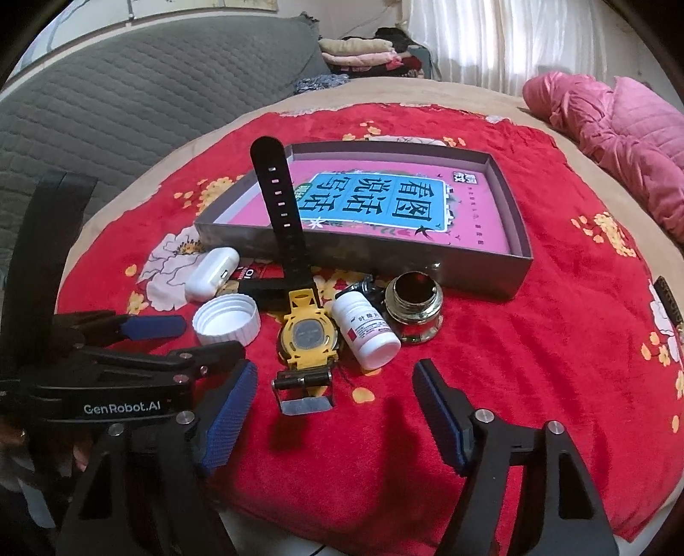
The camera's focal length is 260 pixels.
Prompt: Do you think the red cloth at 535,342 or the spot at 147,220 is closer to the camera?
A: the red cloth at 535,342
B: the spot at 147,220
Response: A

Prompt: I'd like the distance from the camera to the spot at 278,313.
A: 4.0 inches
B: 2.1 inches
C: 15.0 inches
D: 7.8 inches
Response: D

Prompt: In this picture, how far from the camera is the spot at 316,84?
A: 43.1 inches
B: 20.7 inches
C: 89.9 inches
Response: A

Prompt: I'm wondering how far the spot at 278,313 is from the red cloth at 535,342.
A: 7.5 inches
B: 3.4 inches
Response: A

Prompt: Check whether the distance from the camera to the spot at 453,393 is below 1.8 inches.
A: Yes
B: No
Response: B

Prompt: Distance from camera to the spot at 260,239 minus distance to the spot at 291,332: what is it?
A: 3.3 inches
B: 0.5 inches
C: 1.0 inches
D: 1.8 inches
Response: D

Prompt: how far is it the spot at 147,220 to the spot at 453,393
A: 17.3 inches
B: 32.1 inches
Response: A

